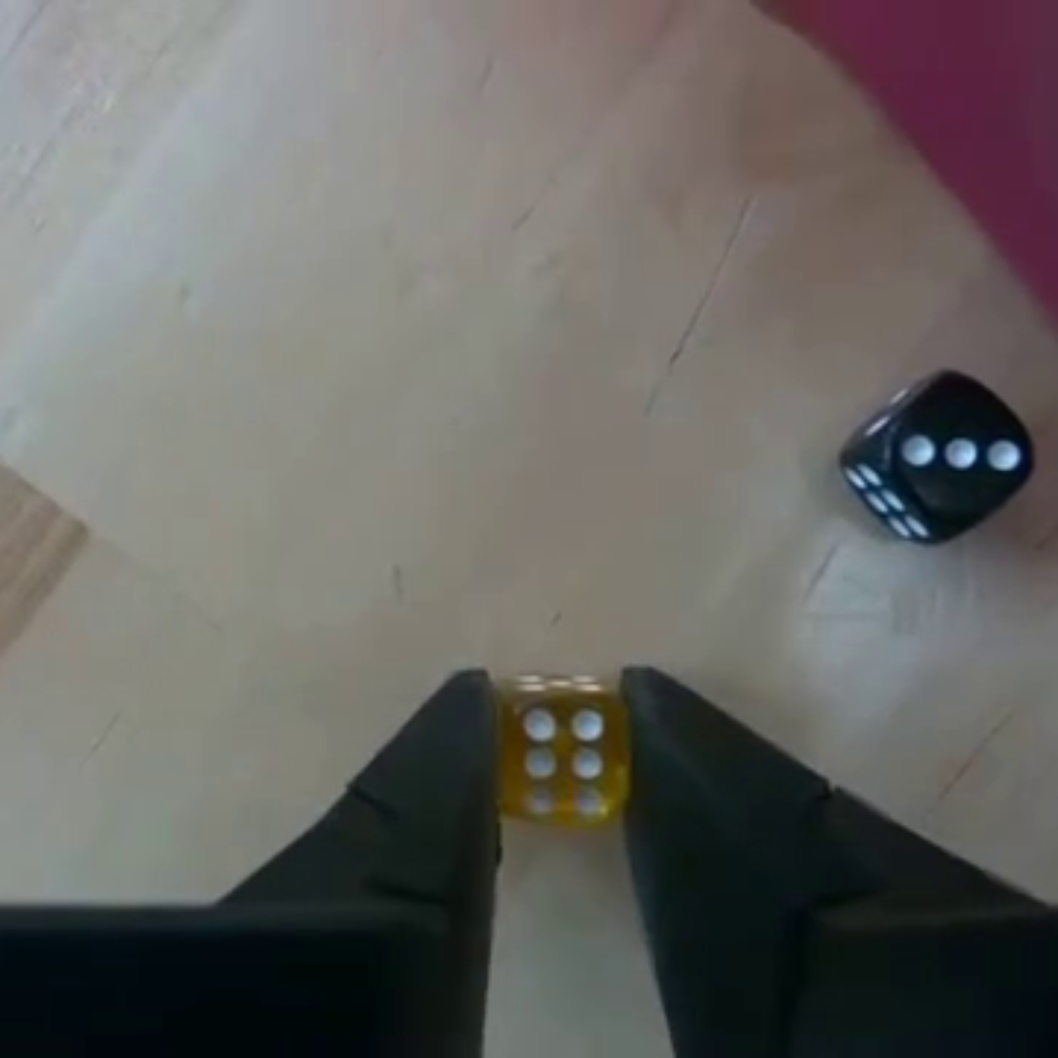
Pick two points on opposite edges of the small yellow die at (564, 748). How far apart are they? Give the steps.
Physical size ≈ 1.5 cm
Edges: (564, 677), (564, 824)
Apparent size = 824 − 677 = 147 px
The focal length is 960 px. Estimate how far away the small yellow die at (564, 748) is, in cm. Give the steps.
Depth = focal length × physical size / apparent size = 960 × 1.5 / 147 = 9.8 cm
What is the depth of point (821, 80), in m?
0.108
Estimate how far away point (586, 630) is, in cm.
11.0
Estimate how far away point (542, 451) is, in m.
0.110
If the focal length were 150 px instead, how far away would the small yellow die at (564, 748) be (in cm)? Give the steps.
Depth = focal length × physical size / apparent size = 150 × 1.5 / 147 = 1.5 cm
